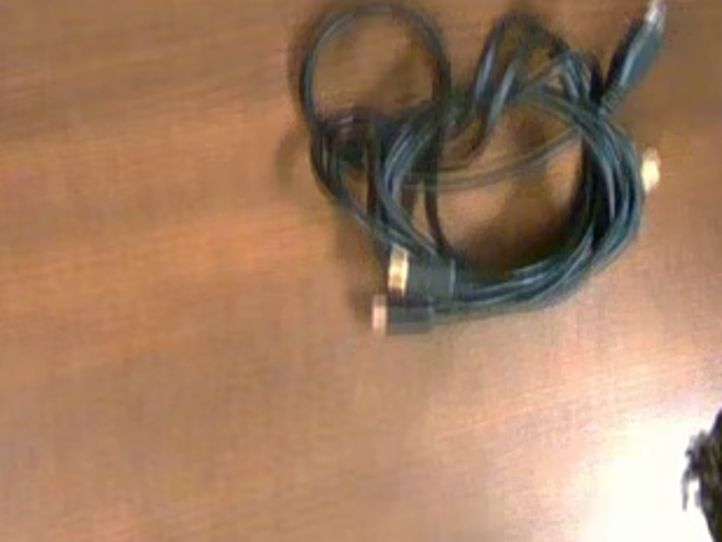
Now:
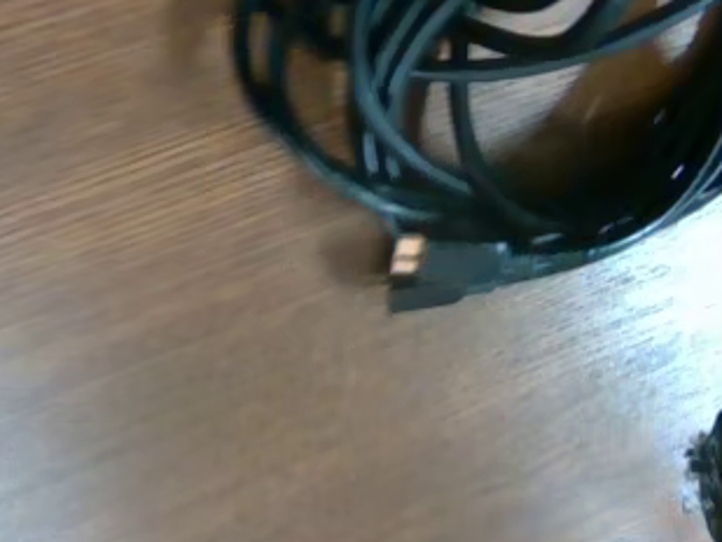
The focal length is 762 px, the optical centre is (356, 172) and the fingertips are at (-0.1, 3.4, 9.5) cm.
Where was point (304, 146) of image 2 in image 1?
[349, 206]
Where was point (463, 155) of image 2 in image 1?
[435, 238]
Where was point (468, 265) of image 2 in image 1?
[435, 278]
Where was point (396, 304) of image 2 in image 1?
[387, 325]
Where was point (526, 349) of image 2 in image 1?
[481, 390]
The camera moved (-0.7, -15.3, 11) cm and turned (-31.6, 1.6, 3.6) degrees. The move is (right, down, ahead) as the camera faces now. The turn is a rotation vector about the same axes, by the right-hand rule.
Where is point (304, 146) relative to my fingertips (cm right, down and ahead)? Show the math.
Match in image 1: (349, 206)
Lens distortion: small
Corrected for the turn = (349, 206) rotated by (31.6, -1.6, -3.6) degrees = (312, -250)
Disparity in y = -250 − 146 = -396 px
Pixels from centre = -250 − 172 = -422 px
Depth = (focal length × move down − pixels from centre × move ahead) ÷ disparity = (762 × (-15.3) − (-422) × 11) ÷ (-396) = (-11658.6 − (-4642)) ÷ (-396) = -7016.6 ÷ (-396) = 17.7 cm
Right of the camera = (x − centre x) × depth ÷ focal length = (304 − 356) × 17.7 ÷ 762 = -1.2 cm
Down from the camera = (y − centre y) × depth ÷ focal length = (146 − 172) × 17.7 ÷ 762 = -0.6 cm
From the fingertips = (right, down, depth) − fingertips = (-1.2, -0.6, 17.7) − (-0.1, 3.4, 9.5) = (-1.1, -4.0, 8.2) cm
Between the fingers? no
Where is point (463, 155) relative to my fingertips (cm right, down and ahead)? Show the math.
Match in image 1: (435, 238)
Lens distortion: small
Corrected for the turn = (435, 238) rotated by (31.6, -1.6, -3.6) degrees = (411, -215)
Disparity in y = -215 − 155 = -370 px
Pixels from centre = -215 − 172 = -387 px
Depth = (focal length × move down − pixels from centre × move ahead) ÷ disparity = (762 × (-15.3) − (-387) × 11) ÷ (-370) = (-11658.6 − (-4257)) ÷ (-370) = -7401.6 ÷ (-370) = 20.0 cm
Right of the camera = (x − centre x) × depth ÷ focal length = (463 − 356) × 20.0 ÷ 762 = 2.8 cm
Down from the camera = (y − centre y) × depth ÷ focal length = (155 − 172) × 20.0 ÷ 762 = -0.4 cm
From the fingertips = (right, down, depth) − fingertips = (2.8, -0.4, 20.0) − (-0.1, 3.4, 9.5) = (2.9, -3.8, 10.5) cm
Between the fingers? no
